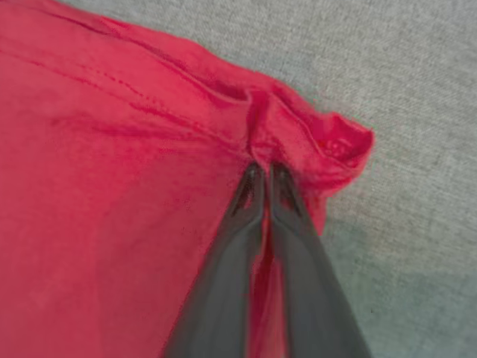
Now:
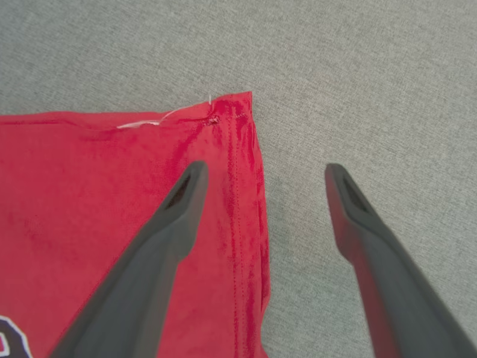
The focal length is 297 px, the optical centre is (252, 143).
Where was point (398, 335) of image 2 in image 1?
on the gripper
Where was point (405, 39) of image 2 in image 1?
out of view
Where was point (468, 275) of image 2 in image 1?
out of view
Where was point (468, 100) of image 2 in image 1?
out of view
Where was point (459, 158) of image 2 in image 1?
out of view
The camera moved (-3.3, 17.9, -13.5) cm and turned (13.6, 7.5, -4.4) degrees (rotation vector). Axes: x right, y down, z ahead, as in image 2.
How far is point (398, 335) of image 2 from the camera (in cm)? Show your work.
Match in image 1: it moves with the camera, so can't triangulate
Depth ≈ 5.5 cm
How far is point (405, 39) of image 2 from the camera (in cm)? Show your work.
Match in image 1: out of view, so can't triangulate
Depth ≈ 22.8 cm
